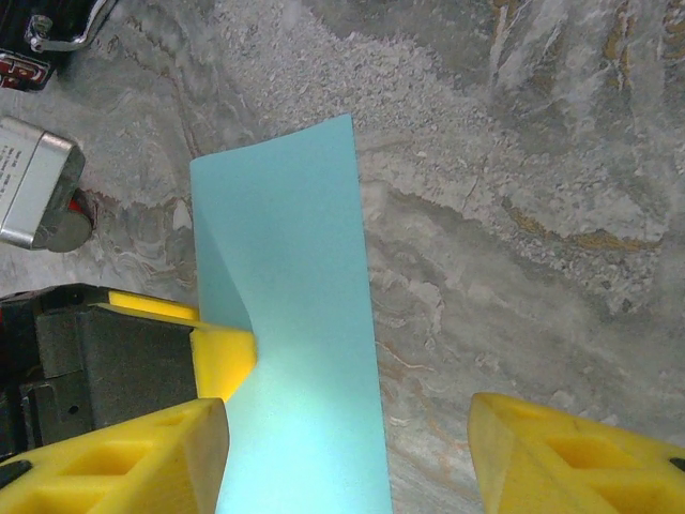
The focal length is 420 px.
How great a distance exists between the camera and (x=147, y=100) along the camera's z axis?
0.890 ft

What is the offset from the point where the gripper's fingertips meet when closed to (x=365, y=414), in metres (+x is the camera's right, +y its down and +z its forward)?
(0.007, 0.025, 0.068)

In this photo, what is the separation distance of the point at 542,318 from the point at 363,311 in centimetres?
6.5

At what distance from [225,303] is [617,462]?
18.7cm

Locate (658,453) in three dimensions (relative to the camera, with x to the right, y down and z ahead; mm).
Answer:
(48, 30, 64)

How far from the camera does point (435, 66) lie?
0.454 feet

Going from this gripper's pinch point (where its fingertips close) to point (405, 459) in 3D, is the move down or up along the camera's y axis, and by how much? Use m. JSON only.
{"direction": "down", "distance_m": 0.038}

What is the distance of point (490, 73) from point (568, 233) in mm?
54

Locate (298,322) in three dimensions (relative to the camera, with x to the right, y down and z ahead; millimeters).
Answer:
(-20, 29, 184)

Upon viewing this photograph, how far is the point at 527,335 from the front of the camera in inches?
4.79

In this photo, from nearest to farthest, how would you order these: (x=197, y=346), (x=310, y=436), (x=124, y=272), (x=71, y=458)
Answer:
1. (x=71, y=458)
2. (x=197, y=346)
3. (x=310, y=436)
4. (x=124, y=272)

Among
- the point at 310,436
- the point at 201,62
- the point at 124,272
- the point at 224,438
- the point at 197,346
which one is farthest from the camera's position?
the point at 124,272

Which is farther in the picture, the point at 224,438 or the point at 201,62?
the point at 201,62

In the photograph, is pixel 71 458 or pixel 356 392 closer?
pixel 71 458

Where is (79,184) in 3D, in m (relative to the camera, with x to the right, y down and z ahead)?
(-0.228, -0.063, 0.357)

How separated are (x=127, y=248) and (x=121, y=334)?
0.593ft

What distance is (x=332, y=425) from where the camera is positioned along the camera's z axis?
0.567ft

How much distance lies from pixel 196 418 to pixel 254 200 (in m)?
0.137

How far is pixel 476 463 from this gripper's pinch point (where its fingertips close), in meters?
0.029

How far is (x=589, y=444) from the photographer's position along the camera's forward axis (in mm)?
71

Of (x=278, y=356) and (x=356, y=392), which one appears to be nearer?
(x=356, y=392)

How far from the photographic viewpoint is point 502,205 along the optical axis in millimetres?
125

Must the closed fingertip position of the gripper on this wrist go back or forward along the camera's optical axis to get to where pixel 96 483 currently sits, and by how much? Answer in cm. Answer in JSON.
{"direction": "back", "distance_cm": 3.4}

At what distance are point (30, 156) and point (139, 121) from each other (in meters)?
0.148

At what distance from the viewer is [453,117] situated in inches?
5.30

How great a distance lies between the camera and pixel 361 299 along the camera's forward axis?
161 mm

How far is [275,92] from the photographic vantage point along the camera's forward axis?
7.48 inches
